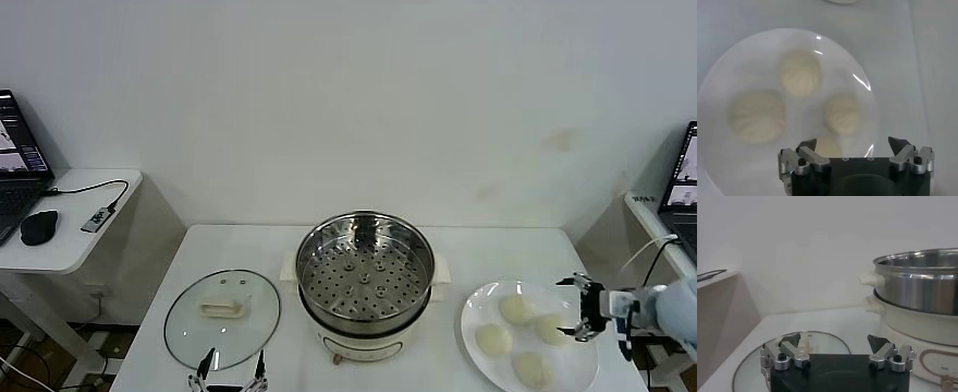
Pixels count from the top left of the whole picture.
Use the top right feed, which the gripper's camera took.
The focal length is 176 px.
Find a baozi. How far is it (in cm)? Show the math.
Location: (843, 113)
Edge pixels: (842, 93), (842, 135)
Size in the image = 135 - 93 = 42 px
True size ≈ 8.6 cm
Depth = focal length · true size / size in the image = 176 · 8.6 / 42 = 36.0 cm
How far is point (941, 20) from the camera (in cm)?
49.3
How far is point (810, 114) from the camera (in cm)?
32.7
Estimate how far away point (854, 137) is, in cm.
36.6
